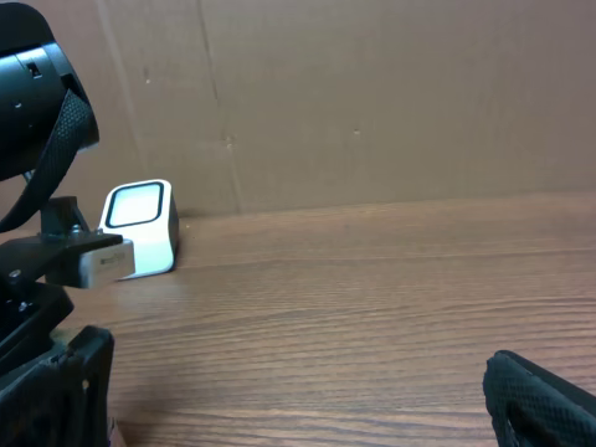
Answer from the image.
Could you estimate how far the spot at (174, 303) is from the camera?
Answer:
44.9 centimeters.
Could you estimate how far the spot at (199, 381) is from the camera?
Answer:
34.0 centimeters.
Could you estimate how far the spot at (275, 104) is from the camera?
Answer:
57.5 centimeters.
Could you estimate how far the spot at (163, 294) is from the camera?
Answer:
46.8 centimeters.
Could you estimate how far the spot at (265, 144) is from the camera?
Answer:
60.3 centimeters.
